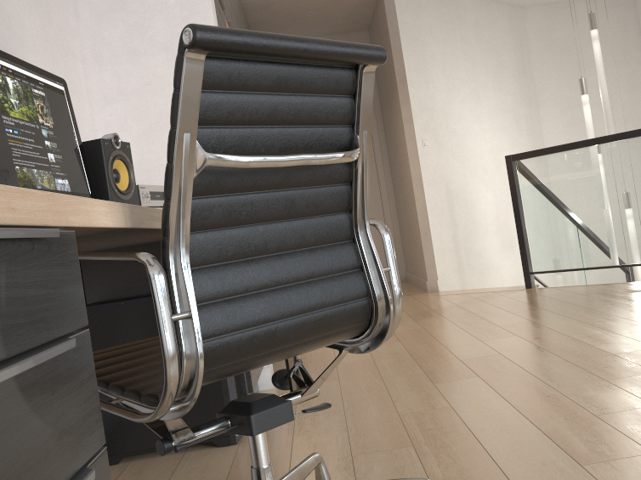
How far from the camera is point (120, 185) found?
265 centimetres

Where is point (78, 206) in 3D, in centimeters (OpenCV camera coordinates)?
(-32, -5, 101)

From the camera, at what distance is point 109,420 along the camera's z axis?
2.51 metres

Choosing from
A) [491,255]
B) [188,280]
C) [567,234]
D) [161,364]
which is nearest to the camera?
[188,280]

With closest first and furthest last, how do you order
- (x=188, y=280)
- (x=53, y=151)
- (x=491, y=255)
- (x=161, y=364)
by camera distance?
(x=188, y=280) → (x=161, y=364) → (x=53, y=151) → (x=491, y=255)

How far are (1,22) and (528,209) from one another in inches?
158

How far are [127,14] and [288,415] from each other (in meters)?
2.45

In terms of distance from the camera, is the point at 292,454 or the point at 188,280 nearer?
the point at 188,280

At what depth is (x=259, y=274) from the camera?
52.5 inches

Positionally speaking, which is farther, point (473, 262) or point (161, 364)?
point (473, 262)

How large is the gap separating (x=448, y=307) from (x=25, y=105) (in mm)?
3577

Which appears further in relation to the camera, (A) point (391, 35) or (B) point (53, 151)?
(A) point (391, 35)

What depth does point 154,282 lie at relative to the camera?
1.15 m

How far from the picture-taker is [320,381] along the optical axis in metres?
1.60

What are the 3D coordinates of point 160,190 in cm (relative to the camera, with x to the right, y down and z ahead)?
(-62, -19, 292)

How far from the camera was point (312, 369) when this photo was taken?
3.68 meters

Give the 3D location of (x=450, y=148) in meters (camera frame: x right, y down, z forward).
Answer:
(1.17, -0.82, 6.70)

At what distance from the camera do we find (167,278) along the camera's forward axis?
1.20m

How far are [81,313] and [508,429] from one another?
158 centimetres

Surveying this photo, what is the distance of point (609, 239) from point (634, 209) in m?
0.27

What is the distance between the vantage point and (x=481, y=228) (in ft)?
22.7

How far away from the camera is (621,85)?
7958mm

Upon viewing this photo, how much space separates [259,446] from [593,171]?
4.26 metres
